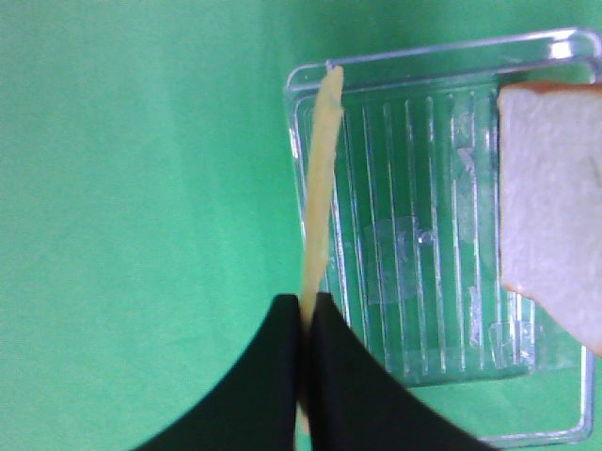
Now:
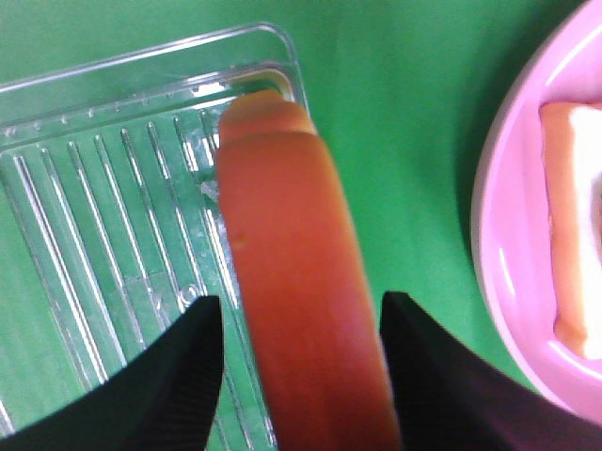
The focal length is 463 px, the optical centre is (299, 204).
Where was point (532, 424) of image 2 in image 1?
on the gripper
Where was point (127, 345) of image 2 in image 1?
[367, 269]
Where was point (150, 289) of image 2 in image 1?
[395, 228]
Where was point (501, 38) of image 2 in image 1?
out of view
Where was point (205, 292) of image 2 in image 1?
[436, 239]
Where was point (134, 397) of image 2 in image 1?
on the gripper
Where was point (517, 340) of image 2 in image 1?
out of view
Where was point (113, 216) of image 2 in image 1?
[383, 167]
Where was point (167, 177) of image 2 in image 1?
[432, 141]
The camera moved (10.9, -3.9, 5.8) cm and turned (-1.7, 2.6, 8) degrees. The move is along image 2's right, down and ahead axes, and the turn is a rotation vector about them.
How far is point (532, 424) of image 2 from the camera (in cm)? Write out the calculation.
Match in image 1: it moves with the camera, so can't triangulate
Depth ≈ 6.5 cm
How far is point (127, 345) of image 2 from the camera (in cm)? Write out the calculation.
Match in image 1: (367, 269)
Lens distortion: small
Without the rotation = (367, 269) rotated by (1.7, -2.6, -8) degrees = (353, 246)
Shift in x = 353 - 127 = 226 px
Pixels from centre = 353 - 299 = 54 px
Depth = (focal length × move right - pixels from centre × move ahead) / shift = (463 × 10.9 - 54 × 5.8) / 226 = (5046.7 - 313.2) / 226 = 4733.5 / 226 = 20.9 cm
